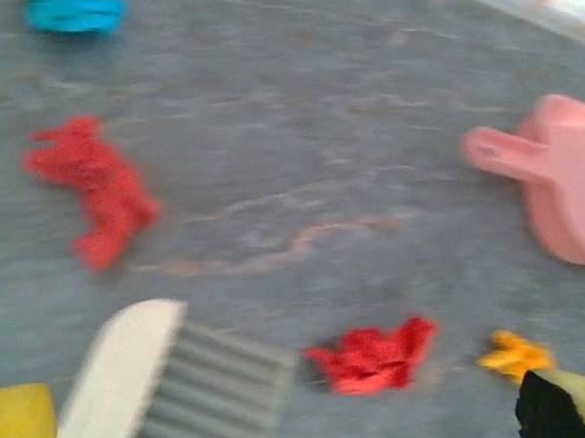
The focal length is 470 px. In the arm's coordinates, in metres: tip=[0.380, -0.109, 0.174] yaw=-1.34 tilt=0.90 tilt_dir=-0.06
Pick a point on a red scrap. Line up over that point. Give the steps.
Red scrap: at (373, 355)
Going straight down, the gripper lands at: (178, 407)
Error right in the picture ≈ 0.095 m
Error up in the picture ≈ 0.026 m
Picture right, in the arm's axes = (cos(yaw), sin(yaw)) = (cos(-1.34), sin(-1.34)) = (0.229, -0.973)
Picture up, in the arm's axes = (-sin(yaw), cos(yaw)) = (0.973, 0.229)
Move = error right * picture right + error up * picture up = 0.095 * (0.229, -0.973) + 0.026 * (0.973, 0.229) = (0.047, -0.086) m
Target = tip + move = (0.380, -0.109) + (0.047, -0.086) = (0.427, -0.195) m
Length of the move = sqrt(0.047^2 + (-0.086)^2) = 0.098 m
Lined up before the move (within 0.02 m)? 0.098 >= 0.02, so no
